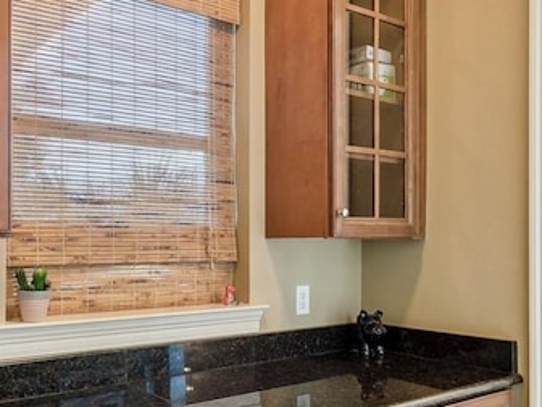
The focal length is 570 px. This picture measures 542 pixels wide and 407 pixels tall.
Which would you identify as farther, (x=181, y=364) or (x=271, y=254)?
(x=271, y=254)

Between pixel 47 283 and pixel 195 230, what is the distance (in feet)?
2.19

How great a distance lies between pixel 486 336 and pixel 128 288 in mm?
1323

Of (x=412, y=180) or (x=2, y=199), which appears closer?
(x=2, y=199)

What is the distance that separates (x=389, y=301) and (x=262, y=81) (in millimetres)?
1078

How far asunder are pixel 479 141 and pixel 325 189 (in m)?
0.63

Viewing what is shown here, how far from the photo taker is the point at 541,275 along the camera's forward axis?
209cm

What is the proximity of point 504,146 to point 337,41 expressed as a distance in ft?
2.31

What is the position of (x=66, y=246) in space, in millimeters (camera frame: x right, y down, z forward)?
(-680, 142, 1820)

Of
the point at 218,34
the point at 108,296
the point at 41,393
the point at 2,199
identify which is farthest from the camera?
the point at 218,34

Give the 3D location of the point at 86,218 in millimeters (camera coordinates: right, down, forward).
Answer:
(-632, 52, 1882)

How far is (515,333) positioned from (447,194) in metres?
0.56

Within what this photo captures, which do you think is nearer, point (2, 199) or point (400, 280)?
point (2, 199)

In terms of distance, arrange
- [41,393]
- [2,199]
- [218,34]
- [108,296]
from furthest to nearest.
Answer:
[218,34]
[108,296]
[41,393]
[2,199]

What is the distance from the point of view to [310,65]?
7.09 ft

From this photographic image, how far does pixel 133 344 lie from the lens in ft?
6.08

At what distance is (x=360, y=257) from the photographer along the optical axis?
2.67 metres

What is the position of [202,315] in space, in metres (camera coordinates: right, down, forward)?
(-0.25, 0.41, 2.04)

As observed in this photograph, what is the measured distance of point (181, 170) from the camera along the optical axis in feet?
7.11

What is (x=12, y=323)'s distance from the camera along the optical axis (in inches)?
62.5

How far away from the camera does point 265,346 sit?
2222 millimetres

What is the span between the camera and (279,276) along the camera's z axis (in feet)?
7.69

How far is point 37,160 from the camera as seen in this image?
1.78m
